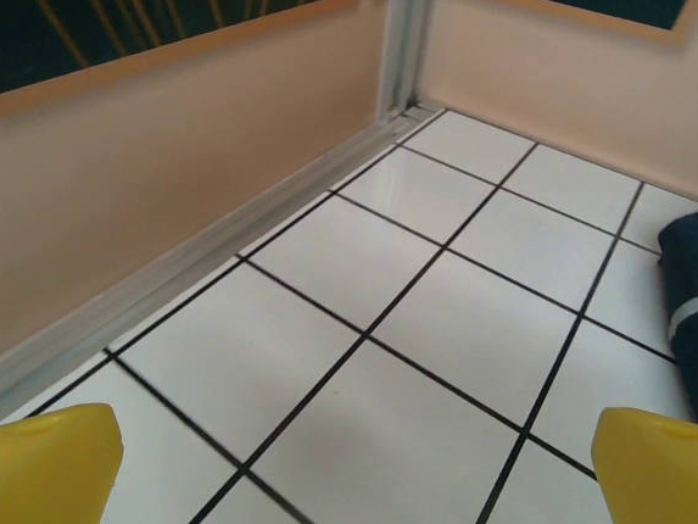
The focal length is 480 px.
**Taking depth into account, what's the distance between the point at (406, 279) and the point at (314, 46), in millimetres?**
232 millimetres

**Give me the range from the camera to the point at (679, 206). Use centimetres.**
40.5 centimetres

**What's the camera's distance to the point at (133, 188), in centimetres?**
31.8 centimetres

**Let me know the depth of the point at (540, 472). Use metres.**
0.232 metres

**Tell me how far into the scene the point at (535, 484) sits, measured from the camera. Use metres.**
0.228 metres

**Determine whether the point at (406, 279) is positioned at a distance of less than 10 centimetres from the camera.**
No

